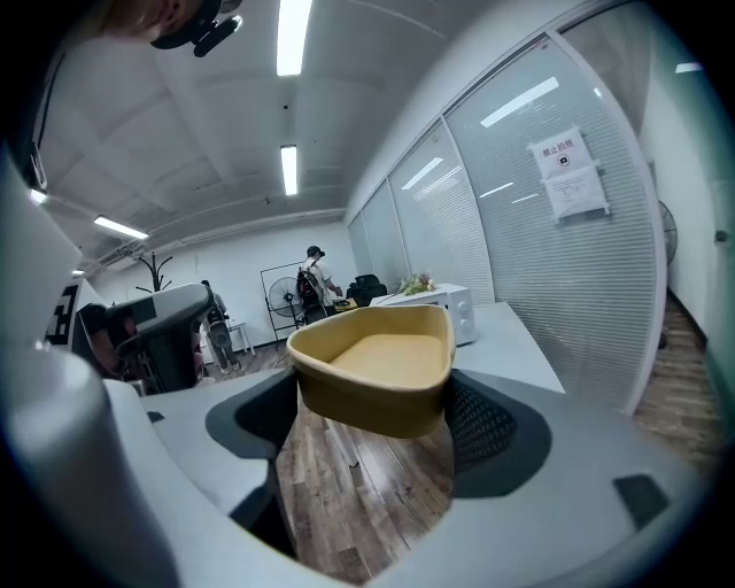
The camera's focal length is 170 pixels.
Q1. If I'm looking through this camera, how far away is the microwave seen at (461, 314)?
A) 0.76 metres
B) 1.38 metres
A1. A

Q2. What's the depth to the surface at (240, 269)?
A) 4.18 metres
B) 9.18 metres
A2. A

Q3. What is the distance between the camera and the surface at (403, 298)?
A) 0.50 metres
B) 0.90 metres
A3. B

Q4. Determine whether the surface at (393, 283) is located at a distance greater than 6 metres from the camera.
A) No
B) Yes
A4. A

Q5. Tell me the distance from the camera to the surface at (347, 149).
A) 1.17 metres
B) 5.43 metres
C) 1.95 metres
D) 3.26 metres
A5. D

Q6. Please tell me the depth of the surface at (498, 354) as seen from the camera.
A) 1.31 metres
B) 0.61 metres
A6. B

